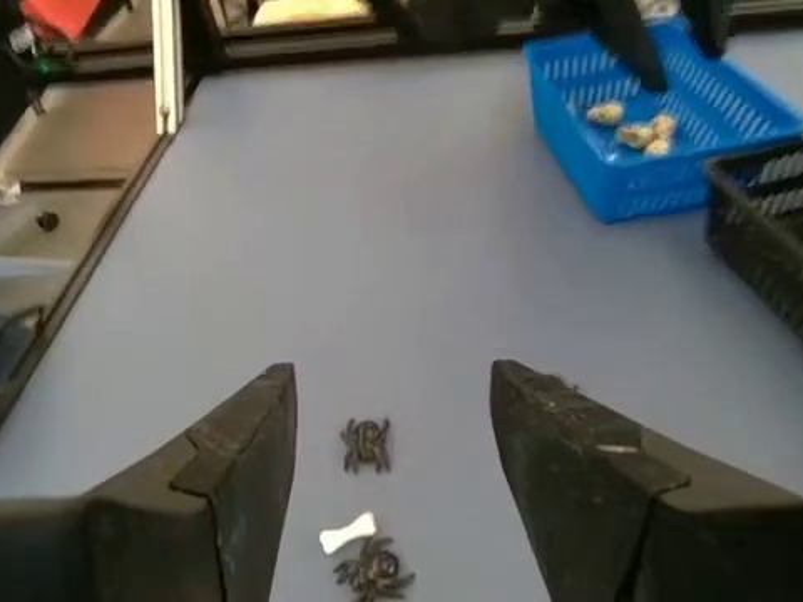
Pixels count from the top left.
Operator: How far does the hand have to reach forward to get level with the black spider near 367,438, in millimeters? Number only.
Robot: 136
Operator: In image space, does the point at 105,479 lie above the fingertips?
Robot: no
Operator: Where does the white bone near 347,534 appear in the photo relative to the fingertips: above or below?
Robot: below
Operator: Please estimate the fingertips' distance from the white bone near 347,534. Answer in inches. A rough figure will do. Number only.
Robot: 6
